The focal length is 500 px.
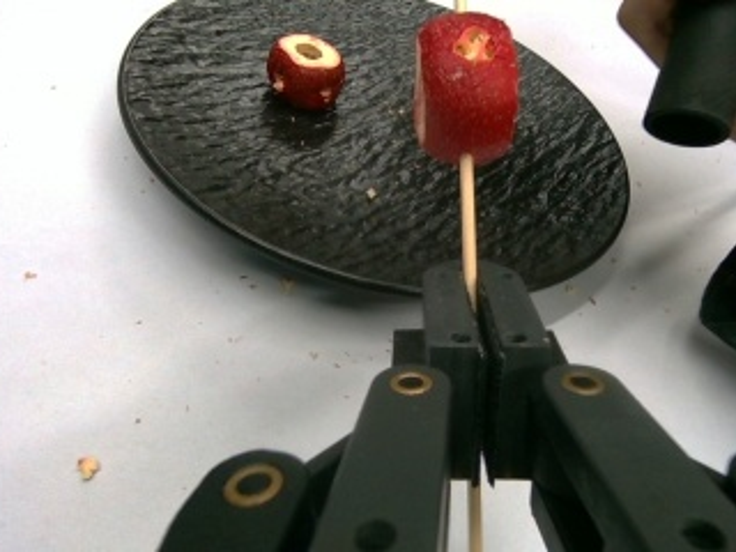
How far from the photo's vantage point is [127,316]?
14.9cm

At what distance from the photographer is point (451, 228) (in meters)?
0.181

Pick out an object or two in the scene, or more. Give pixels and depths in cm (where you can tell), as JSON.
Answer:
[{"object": "plate", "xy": [215, 173], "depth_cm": 16.6}, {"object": "skewer", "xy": [465, 231]}]

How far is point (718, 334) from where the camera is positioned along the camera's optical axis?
0.172m

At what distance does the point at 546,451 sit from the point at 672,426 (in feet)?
0.391

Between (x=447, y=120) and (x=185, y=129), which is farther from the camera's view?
(x=185, y=129)

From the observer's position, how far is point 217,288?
160 millimetres

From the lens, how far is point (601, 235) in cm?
18.0

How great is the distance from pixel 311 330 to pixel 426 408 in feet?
0.309

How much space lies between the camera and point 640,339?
180 mm

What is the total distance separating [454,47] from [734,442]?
16.1 cm

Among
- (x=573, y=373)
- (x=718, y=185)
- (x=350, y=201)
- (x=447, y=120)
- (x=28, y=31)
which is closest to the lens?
(x=573, y=373)

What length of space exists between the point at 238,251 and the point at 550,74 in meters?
0.191

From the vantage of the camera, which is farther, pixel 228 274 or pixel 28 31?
pixel 28 31

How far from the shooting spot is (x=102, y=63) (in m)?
0.220

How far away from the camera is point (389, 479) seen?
0.054 m

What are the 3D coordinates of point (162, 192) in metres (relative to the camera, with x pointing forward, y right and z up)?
(0.182, -0.071, 0.029)

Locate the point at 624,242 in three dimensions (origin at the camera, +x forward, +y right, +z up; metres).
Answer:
(0.215, 0.116, 0.015)
